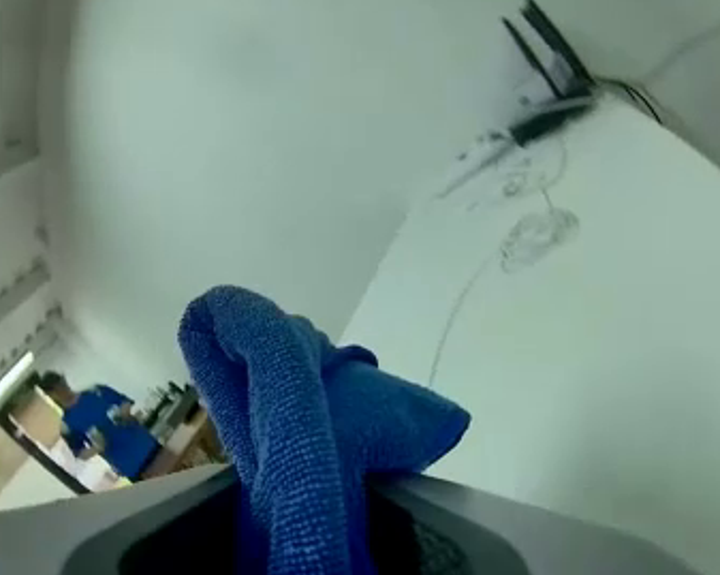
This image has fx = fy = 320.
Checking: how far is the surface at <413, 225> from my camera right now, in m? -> Close to 0.827 m.
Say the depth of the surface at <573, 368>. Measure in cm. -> Estimated at 21.0 cm.
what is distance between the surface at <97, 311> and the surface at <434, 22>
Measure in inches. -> Estimated: 134.8 in.
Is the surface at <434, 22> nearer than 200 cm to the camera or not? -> yep
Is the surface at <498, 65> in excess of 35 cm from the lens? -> yep
